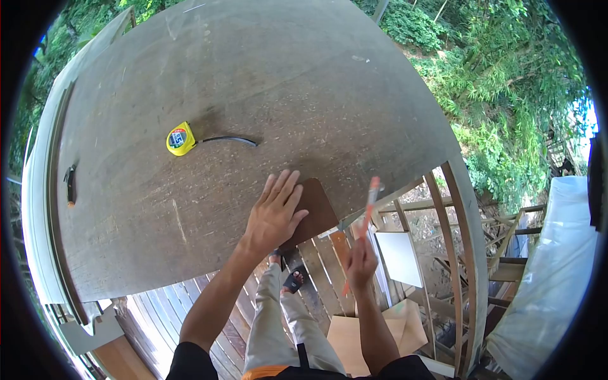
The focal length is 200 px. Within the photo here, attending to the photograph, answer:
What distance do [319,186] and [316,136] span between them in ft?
0.38

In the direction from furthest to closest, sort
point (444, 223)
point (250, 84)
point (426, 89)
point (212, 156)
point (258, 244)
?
point (444, 223)
point (426, 89)
point (250, 84)
point (212, 156)
point (258, 244)

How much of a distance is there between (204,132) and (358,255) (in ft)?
1.41

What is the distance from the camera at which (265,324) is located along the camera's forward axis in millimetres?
528

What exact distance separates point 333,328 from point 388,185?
108.9 cm

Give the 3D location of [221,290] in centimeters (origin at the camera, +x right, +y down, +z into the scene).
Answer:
(-14.0, 17.9, 26.4)

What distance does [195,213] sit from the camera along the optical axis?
0.37 meters

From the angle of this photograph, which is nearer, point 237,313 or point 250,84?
point 250,84

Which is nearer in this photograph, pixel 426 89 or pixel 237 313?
pixel 426 89

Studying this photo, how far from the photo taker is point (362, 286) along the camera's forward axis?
1.084 feet

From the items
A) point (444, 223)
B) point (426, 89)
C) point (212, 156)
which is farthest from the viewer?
point (444, 223)

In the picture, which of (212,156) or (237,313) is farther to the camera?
(237,313)

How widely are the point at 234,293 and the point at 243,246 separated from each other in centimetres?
8.9

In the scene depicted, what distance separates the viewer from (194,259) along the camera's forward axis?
1.138ft

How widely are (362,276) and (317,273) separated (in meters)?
0.86

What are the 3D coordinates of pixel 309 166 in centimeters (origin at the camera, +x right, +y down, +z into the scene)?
(0.6, -3.2, 41.7)

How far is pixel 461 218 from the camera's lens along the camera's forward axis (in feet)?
1.81

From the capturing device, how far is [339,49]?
0.50 m

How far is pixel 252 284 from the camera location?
1058 mm

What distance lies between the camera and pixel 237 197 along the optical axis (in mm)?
386

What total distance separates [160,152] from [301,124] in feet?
1.19

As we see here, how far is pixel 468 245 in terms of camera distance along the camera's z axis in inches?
21.00

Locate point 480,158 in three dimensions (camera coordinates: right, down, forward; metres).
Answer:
(5.119, -0.678, 3.948)
